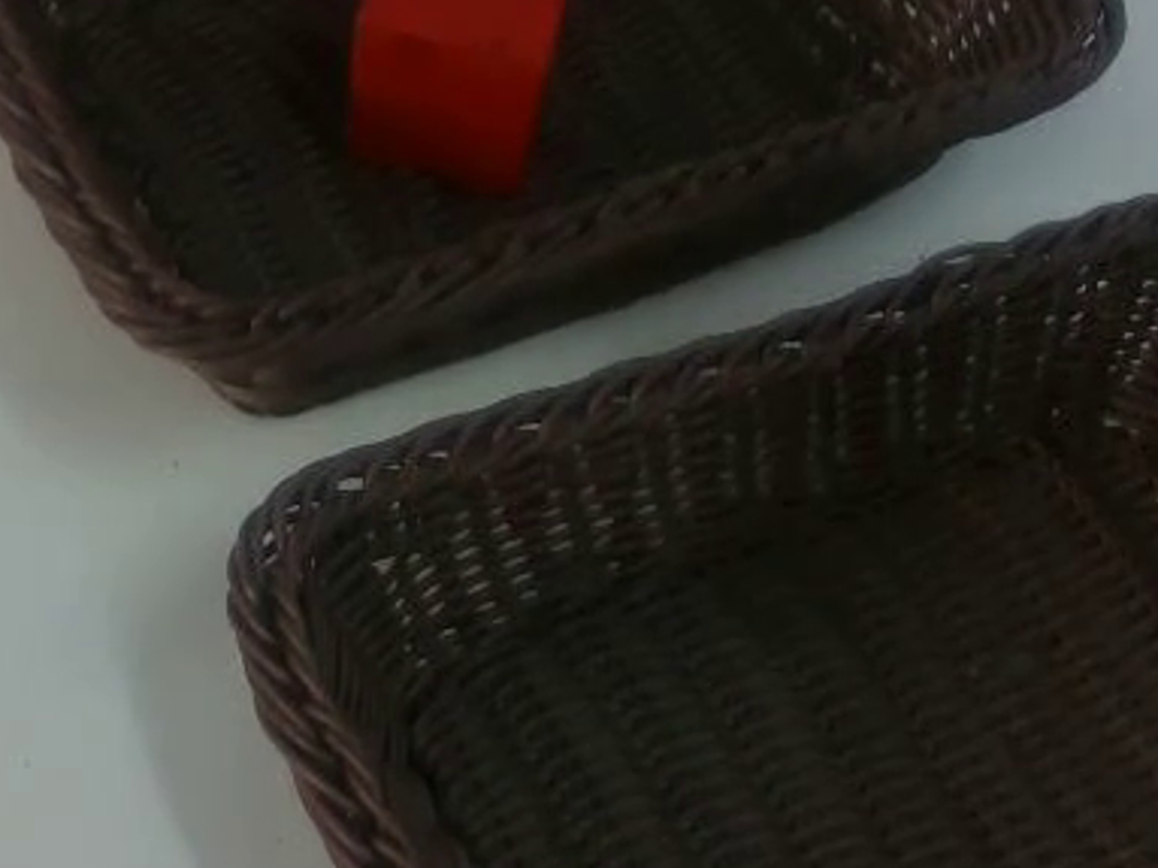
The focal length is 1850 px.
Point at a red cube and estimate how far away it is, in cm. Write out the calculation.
Pixel: (458, 34)
Endpoints: (357, 18), (551, 65)
Apparent size = sqrt((551 - 357)^2 + (65 - 18)^2) = 200 px
Actual size ≈ 5.0 cm
Distance from the camera = focal length * actual size / apparent size = 1850 * 5.0 / 200 = 46.2 cm
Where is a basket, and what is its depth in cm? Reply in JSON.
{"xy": [826, 727], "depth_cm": 44.9}
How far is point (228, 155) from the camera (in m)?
0.509
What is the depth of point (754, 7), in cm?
55.7
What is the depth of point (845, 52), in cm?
55.1
